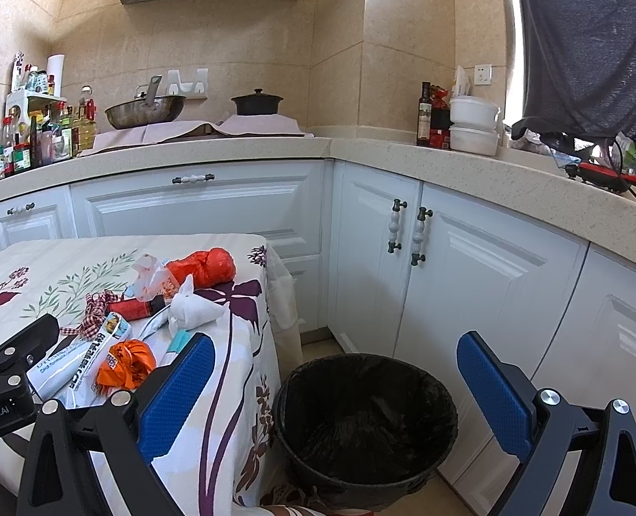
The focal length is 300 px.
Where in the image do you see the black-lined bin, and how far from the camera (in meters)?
[365,427], 0.476 meters

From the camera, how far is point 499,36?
689 mm

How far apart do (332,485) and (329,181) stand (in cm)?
79.5

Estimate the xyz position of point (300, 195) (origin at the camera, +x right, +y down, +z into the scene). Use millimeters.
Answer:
(-53, -187, 873)

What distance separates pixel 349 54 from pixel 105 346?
1094mm

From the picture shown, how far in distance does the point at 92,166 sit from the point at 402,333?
0.905 m

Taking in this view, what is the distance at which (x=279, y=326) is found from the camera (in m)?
0.619

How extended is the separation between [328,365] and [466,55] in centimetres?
120.1

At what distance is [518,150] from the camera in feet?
2.475

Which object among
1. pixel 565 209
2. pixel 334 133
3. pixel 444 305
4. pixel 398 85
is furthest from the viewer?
pixel 334 133

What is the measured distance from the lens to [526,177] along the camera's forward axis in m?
0.294

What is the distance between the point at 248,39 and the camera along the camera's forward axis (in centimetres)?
104.5

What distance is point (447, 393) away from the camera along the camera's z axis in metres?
0.400

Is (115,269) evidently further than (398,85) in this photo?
No

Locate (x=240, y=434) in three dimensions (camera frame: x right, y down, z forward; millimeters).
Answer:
(-59, 130, 186)

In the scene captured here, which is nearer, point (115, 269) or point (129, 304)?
point (129, 304)

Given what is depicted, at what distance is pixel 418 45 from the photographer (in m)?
0.853

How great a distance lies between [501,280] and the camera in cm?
38.8
